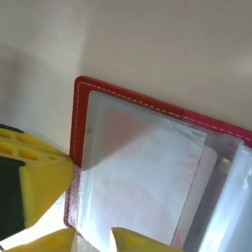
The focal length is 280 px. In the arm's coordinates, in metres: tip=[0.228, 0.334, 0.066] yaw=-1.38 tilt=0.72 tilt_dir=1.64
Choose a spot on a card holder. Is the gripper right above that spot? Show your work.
Card holder: at (77, 115)
Where the gripper would land: (158, 190)
Gap right in the picture ≈ -0.055 m
Gap up in the picture ≈ 0.023 m
Picture right, in the arm's axes = (cos(yaw), sin(yaw)) = (cos(-1.38), sin(-1.38)) = (0.190, -0.982)
Picture up, in the arm's axes = (-sin(yaw), cos(yaw)) = (0.982, 0.190)
Move = gap right × picture right + gap up × picture up = -0.055 × (0.190, -0.982) + 0.023 × (0.982, 0.190) = (0.012, 0.058) m
Target = tip + move = (0.228, 0.334) + (0.012, 0.058) = (0.240, 0.392) m
Length of the move = √(0.012² + 0.058²) = 0.059 m
Lined up (within 0.02 m)? 0.059 ≥ 0.02, so no
